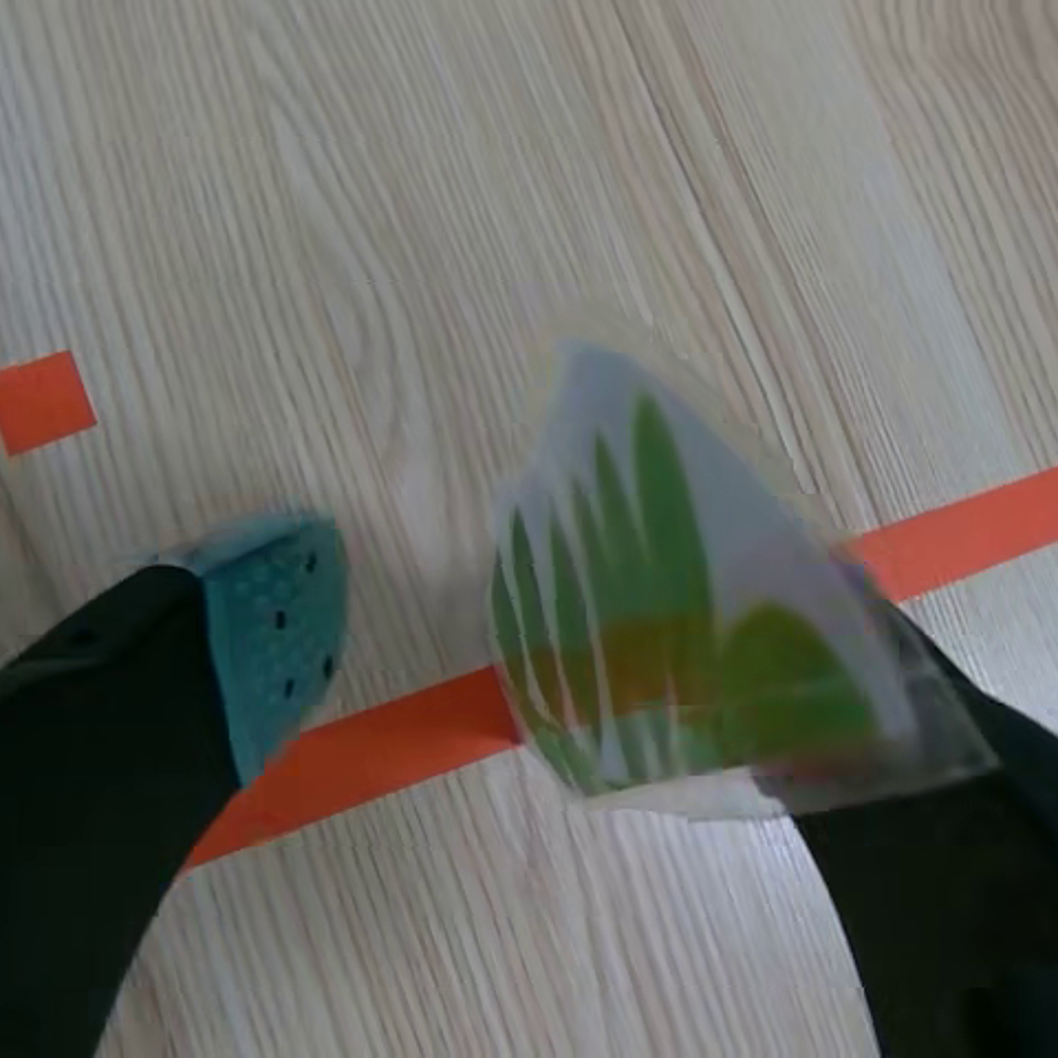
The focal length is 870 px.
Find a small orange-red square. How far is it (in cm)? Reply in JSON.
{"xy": [40, 406], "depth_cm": 20.5}
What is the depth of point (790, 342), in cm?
24.9
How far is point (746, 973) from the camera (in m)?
0.216
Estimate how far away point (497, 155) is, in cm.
24.1
